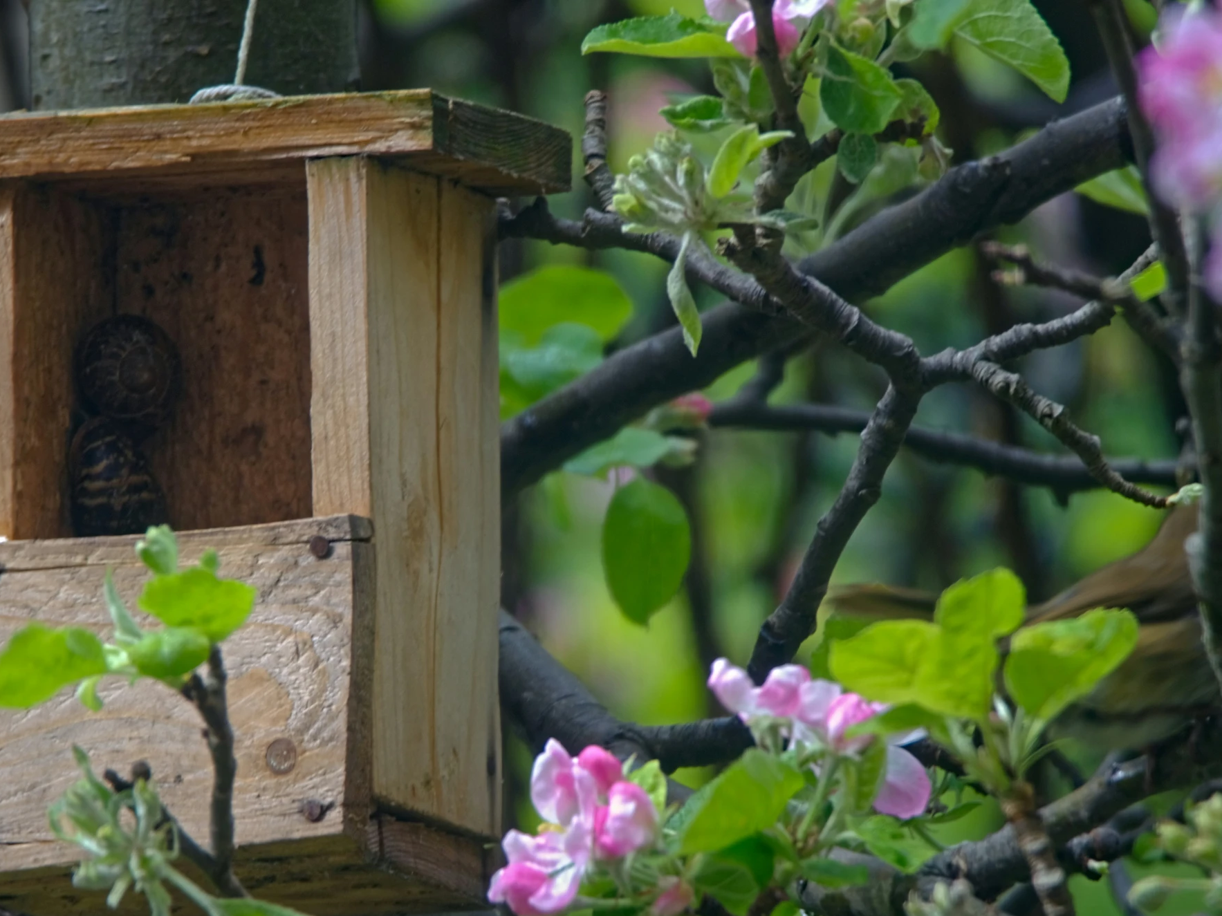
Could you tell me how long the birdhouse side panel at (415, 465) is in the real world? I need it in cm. Best guess, 19.4 cm.
